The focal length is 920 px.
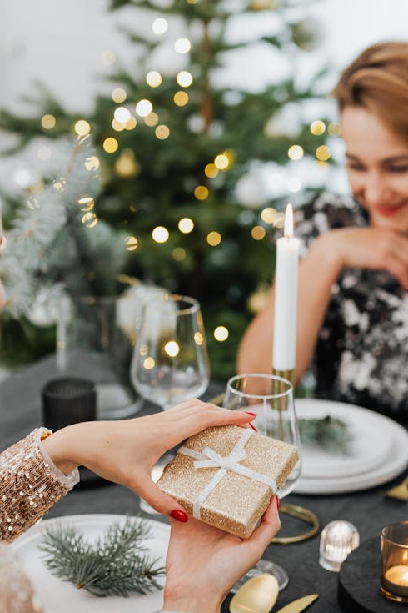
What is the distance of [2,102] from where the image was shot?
393 cm

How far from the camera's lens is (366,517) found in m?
1.22

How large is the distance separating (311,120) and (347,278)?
1025 millimetres

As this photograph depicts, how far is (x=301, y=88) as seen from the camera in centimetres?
284

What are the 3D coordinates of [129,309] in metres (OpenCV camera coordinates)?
(-0.12, 0.01, 1.47)

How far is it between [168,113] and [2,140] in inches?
58.4

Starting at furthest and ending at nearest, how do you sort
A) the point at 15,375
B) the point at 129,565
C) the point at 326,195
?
the point at 326,195 → the point at 15,375 → the point at 129,565

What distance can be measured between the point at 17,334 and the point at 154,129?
1105 millimetres

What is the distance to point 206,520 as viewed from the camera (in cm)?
92

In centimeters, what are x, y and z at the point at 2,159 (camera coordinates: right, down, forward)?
(-78, -57, 359)

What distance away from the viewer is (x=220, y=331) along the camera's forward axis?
8.08 ft

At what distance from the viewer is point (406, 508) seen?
1247 mm

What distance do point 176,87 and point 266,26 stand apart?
93 centimetres

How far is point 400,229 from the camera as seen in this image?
73.5 inches

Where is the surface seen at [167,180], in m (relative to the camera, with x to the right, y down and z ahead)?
(-0.11, -0.37, 2.72)

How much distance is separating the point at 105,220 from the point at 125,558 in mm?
1798

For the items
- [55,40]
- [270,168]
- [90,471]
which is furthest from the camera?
[55,40]

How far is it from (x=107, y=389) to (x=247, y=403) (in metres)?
0.52

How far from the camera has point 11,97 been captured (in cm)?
395

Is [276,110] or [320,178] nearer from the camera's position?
[276,110]

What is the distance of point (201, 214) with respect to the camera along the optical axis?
8.14ft

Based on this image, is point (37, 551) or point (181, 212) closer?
point (37, 551)

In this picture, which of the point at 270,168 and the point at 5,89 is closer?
the point at 270,168
